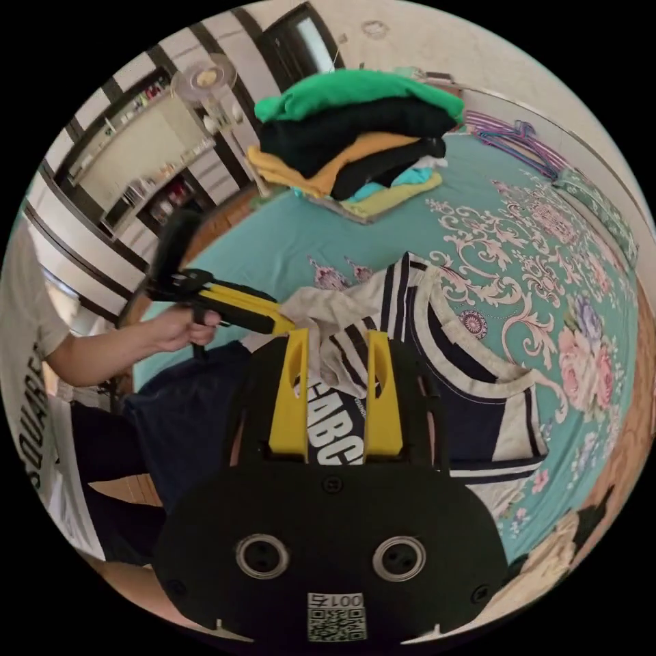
Question: how far behind the surface at x=420, y=303, depth-wise, is the surface at x=441, y=193? A rough figure will do.
Answer: 101mm

Question: Could you tell me how far apart the surface at x=414, y=334 and the surface at x=284, y=385 really are? A rough figure will do.
Answer: 221mm

Question: For this image, determine the depth of the surface at x=191, y=253. A rough figure will do.
Answer: 1722mm

Question: Is the surface at x=284, y=385 or the surface at x=414, y=334 the nearer one?
Answer: the surface at x=284, y=385

Question: Please tell me the depth of the surface at x=196, y=400 as seen from the camera. A rough figure will do.
Answer: 305mm

Question: How far does the camera sit from the surface at x=216, y=342? A rough figure will do.
Answer: 348mm

